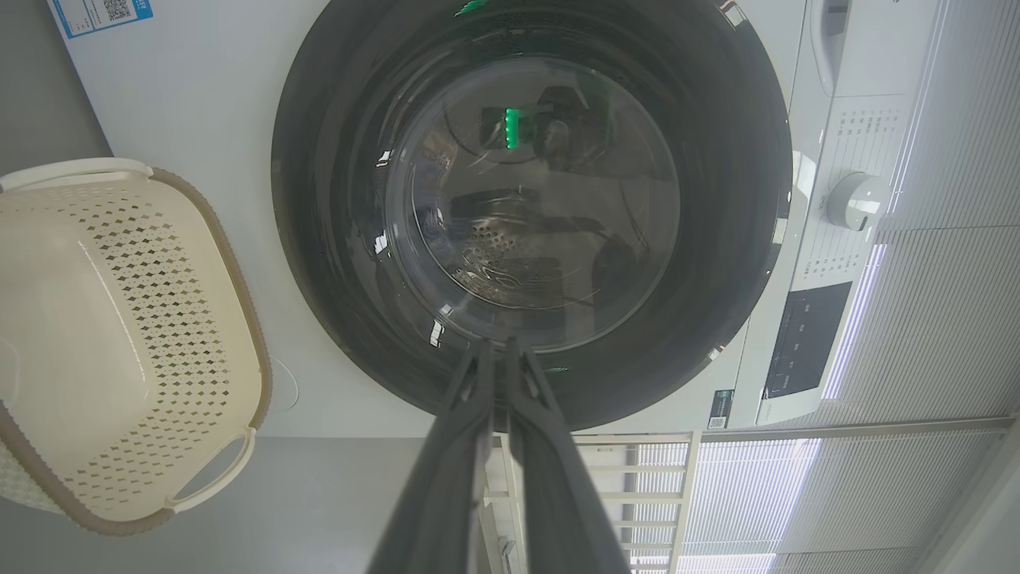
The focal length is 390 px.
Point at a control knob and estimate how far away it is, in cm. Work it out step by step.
Pixel: (856, 200)
Edges: (848, 228), (866, 173)
Span in the image = √((866 - 848)² + (228 - 173)²) = 58 px
Actual span ≈ 5.8 cm
Distance from the camera = focal length · actual span / span in the image = 390 · 5.8 / 58 = 39.0 cm
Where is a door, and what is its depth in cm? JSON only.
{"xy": [335, 200], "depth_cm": 37.2}
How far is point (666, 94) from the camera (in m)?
0.332
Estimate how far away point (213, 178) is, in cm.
39.6
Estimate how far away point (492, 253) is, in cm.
42.6
